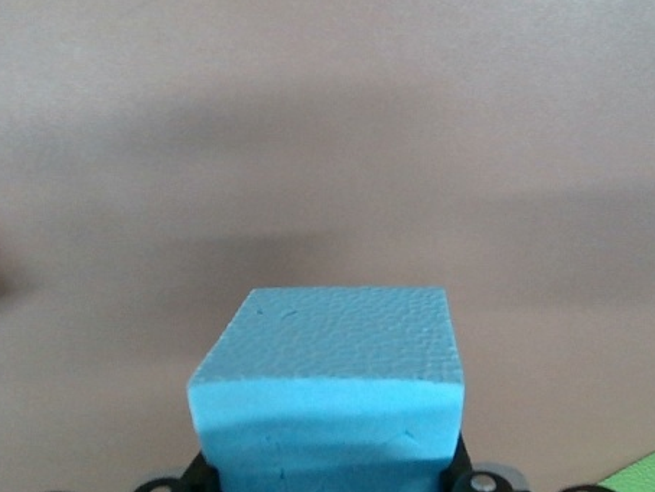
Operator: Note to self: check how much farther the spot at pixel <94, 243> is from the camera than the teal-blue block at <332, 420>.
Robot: ~20.7 centimeters
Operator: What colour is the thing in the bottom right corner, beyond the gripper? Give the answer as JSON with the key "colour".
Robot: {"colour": "green"}
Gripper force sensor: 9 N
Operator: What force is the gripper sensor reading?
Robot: The gripper force sensor reads 9 N.
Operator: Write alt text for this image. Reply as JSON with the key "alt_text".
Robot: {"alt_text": "Wrist camera view of a blue block in a black gripper against a blurry greyish-brown surface"}
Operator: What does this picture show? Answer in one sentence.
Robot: A blue foam-like block with a textured top is held by a black gripper in front of a plain, blurry greyish-brown surface, with a bit of green in the bottom right corner.
